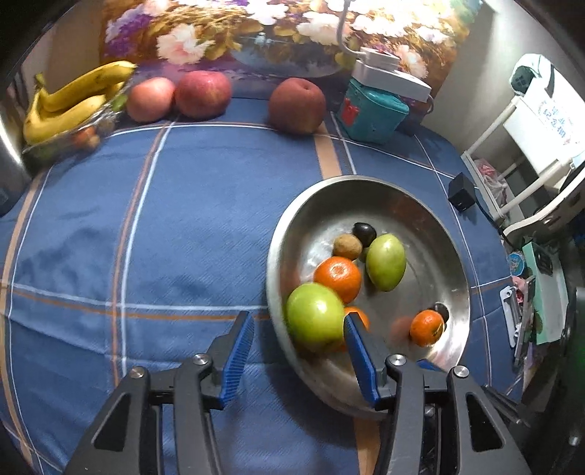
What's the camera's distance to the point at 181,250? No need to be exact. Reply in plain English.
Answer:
Maybe 17 cm.
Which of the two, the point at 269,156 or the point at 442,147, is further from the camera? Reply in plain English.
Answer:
It's the point at 442,147.
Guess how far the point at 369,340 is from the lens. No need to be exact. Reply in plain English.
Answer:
Around 9 cm.
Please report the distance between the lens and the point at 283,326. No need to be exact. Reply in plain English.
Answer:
Close to 14 cm.
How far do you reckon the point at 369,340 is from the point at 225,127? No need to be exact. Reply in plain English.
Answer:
Just about 28 cm.
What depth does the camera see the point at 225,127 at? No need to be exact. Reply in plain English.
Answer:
24 cm or so.
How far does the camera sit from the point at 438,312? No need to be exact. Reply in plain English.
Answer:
Close to 20 cm.
